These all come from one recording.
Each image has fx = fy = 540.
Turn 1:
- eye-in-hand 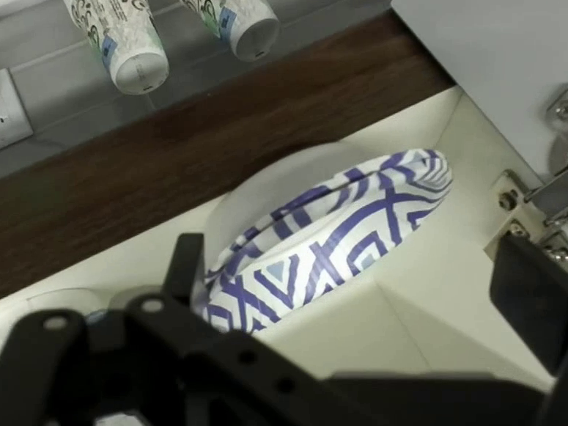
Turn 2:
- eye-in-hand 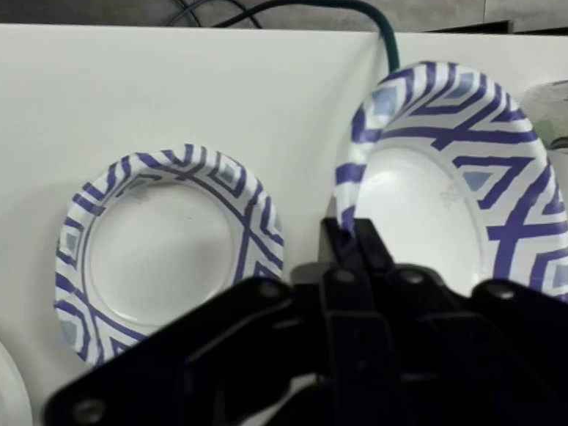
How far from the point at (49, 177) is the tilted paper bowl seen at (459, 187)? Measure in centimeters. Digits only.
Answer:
22.6
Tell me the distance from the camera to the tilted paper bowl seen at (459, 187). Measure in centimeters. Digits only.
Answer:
24.2
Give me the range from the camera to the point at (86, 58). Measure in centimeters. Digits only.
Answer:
30.8
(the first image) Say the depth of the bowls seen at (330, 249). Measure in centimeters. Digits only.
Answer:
32.5
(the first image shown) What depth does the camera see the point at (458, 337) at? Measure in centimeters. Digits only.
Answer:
42.3
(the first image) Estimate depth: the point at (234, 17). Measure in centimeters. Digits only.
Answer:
56.8
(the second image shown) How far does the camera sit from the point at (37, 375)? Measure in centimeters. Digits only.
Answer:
32.9
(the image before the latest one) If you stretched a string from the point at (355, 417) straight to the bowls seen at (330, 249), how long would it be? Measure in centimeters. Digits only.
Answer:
24.9
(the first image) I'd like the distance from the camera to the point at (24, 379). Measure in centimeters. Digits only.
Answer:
8.9
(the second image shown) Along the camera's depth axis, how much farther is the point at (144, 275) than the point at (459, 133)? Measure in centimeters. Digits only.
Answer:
12.3
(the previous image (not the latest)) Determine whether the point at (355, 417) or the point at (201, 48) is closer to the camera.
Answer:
point at (355, 417)
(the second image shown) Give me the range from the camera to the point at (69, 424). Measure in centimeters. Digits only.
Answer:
8.0
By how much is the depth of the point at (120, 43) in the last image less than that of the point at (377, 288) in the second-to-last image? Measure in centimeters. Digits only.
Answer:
21.5
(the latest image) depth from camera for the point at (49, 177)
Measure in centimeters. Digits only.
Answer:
31.0
